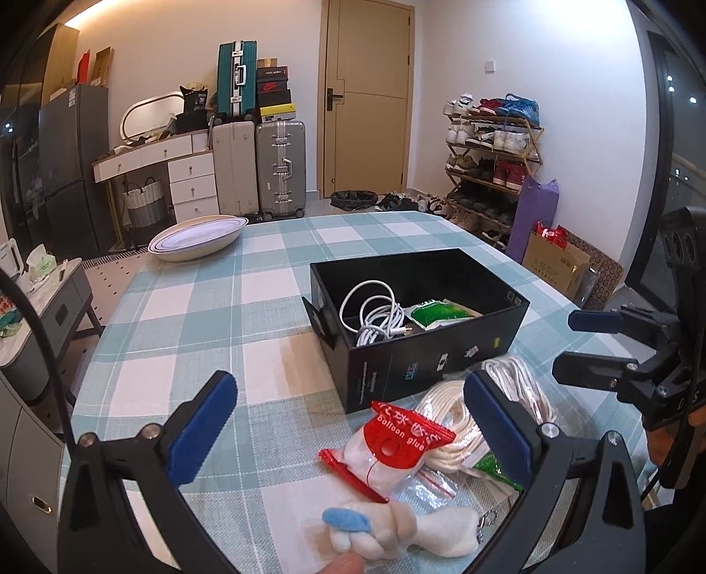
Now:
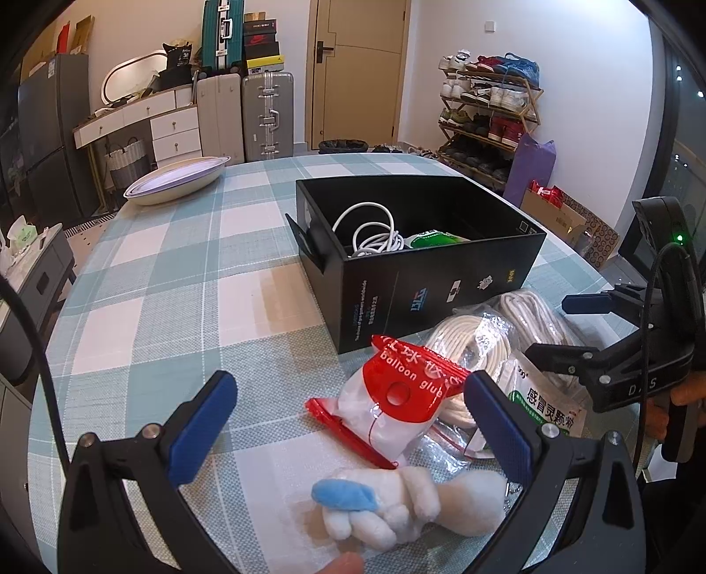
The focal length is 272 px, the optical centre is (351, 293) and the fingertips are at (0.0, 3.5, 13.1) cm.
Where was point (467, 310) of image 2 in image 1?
[455, 376]
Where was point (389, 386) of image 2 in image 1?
[383, 441]
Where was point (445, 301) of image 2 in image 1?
[436, 369]
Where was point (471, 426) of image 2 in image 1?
[451, 472]
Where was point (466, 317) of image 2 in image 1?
[453, 382]
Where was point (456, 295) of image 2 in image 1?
[445, 364]
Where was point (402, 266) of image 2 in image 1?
[396, 348]
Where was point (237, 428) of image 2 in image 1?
[263, 469]
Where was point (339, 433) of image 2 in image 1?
[345, 476]
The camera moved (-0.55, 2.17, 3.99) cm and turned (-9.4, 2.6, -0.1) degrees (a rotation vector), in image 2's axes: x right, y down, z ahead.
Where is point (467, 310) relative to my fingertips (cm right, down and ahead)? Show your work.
Same point in image 1: (455, 376)
Lens distortion: small
Without the rotation = (455, 376) rotated by (9.4, -2.6, 0.1) degrees = (438, 328)
Shift in x = 438 - 467 = -29 px
Pixels from centre = 438 - 351 = 87 px
Depth = (focal length * move right - pixels from centre * move ahead) / shift = (272 * (-0.55) - 87 * 3.99) / (-29) = (-149.6 - 347.13) / (-29) = -496.73 / (-29) = 17.1 cm
Right of the camera: about 7.8 cm
Down from the camera: about 1.1 cm
Offset = (right, down, depth) - fingertips = (7.8, 1.1, 17.1) - (0.0, 3.5, 13.1) = (7.8, -2.4, 4.0) cm
Between the fingers? no
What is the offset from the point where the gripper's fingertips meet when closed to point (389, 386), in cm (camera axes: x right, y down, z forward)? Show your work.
Same point in image 1: (383, 441)
Lens distortion: too large to triangulate
Depth: about 12.6 cm
Right of the camera: about 1.9 cm
Down from the camera: about 4.5 cm
Offset = (right, down, depth) - fingertips = (1.9, 4.5, 12.6) - (0.0, 3.5, 13.1) = (1.9, 1.0, -0.5) cm
Between the fingers? yes
